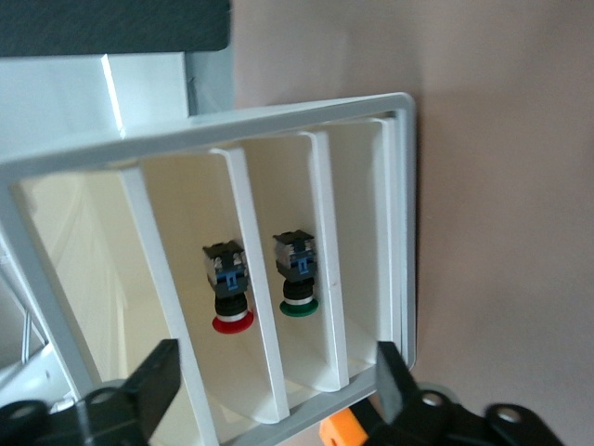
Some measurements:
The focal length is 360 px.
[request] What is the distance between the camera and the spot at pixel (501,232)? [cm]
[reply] around 25.8 cm
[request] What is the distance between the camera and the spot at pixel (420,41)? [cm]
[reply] around 28.0 cm
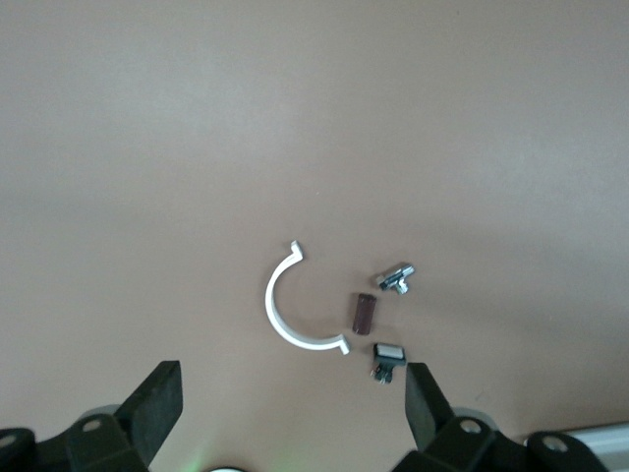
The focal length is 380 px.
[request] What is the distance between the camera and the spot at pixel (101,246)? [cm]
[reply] around 61.2 cm
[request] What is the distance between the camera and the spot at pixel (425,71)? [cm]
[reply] around 54.3 cm
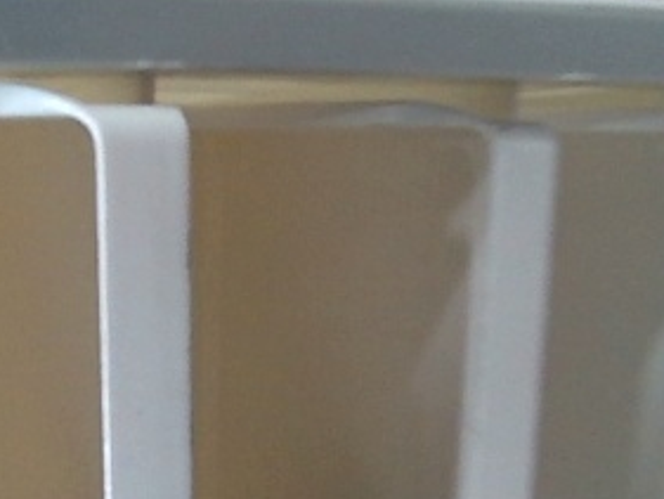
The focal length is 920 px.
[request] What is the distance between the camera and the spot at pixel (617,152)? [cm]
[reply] around 22.1 cm
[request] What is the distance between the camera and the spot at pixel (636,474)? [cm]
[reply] around 22.6 cm
